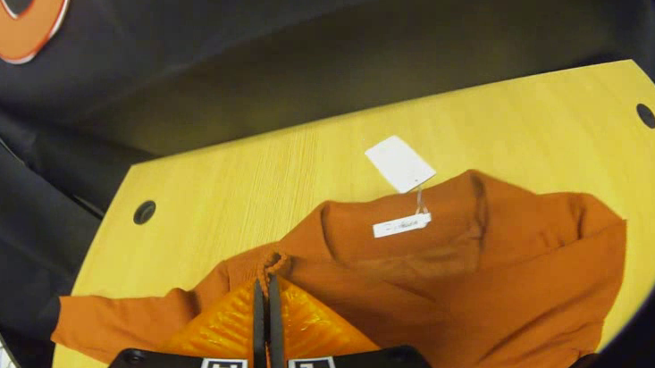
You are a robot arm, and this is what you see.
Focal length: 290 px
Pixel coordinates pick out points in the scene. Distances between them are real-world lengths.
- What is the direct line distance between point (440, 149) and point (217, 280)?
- 12.5in
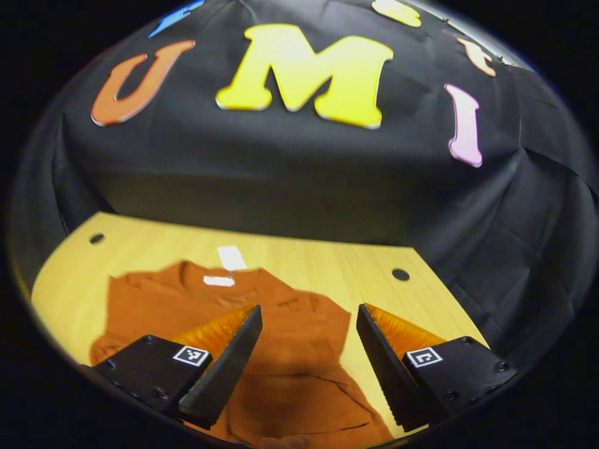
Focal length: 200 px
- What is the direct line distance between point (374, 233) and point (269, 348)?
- 17.3in
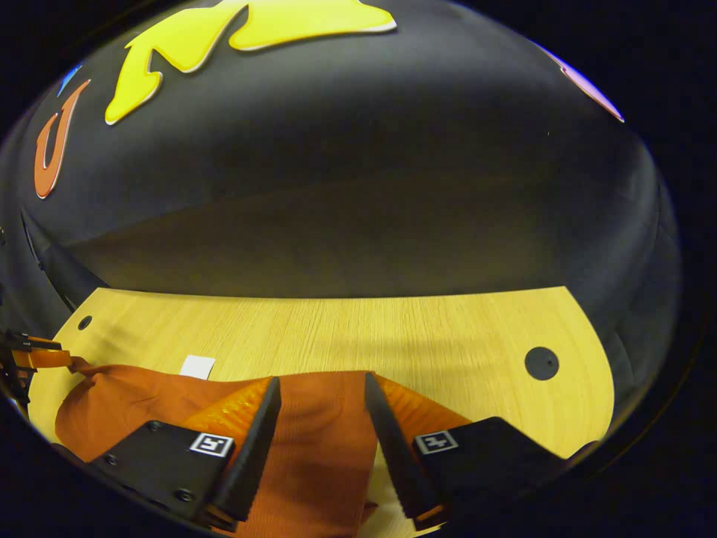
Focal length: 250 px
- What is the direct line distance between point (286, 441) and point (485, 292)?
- 13.3in
